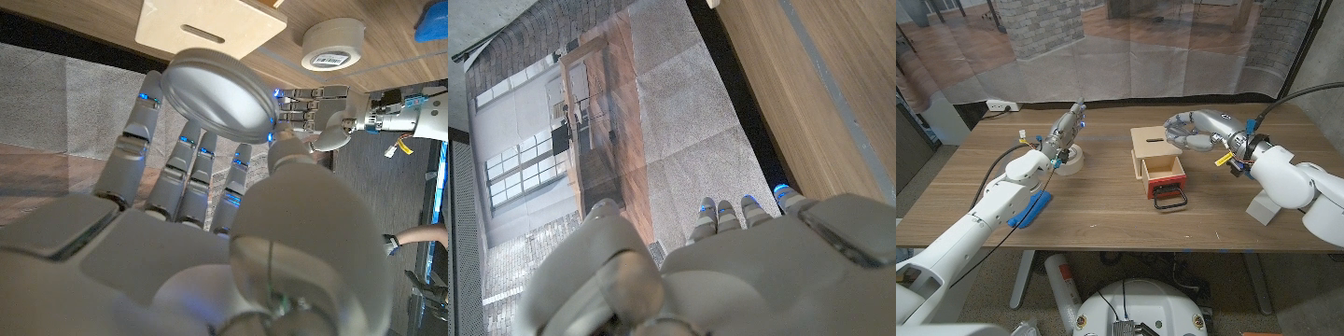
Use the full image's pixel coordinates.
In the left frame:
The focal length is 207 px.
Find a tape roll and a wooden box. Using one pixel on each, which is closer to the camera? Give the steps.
Tape roll: pixel (334, 42), depth ≈ 39.4 cm
Wooden box: pixel (208, 22), depth ≈ 23.6 cm
Comparison: 23.6 < 39.4
Answer: wooden box
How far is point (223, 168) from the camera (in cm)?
70.8
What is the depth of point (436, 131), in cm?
36.1
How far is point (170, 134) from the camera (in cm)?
58.9
